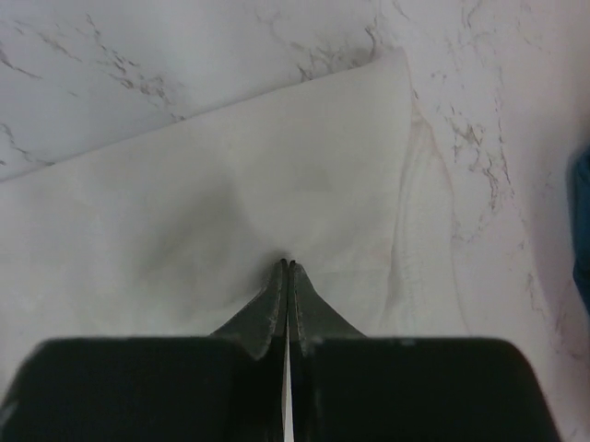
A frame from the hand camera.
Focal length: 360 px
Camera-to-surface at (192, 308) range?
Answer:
~146 mm
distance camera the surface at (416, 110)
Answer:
~166 mm
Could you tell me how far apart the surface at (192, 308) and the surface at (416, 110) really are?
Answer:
~132 mm
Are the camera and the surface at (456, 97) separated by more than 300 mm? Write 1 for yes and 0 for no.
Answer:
0
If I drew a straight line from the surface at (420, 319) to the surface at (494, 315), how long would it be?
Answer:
~45 mm
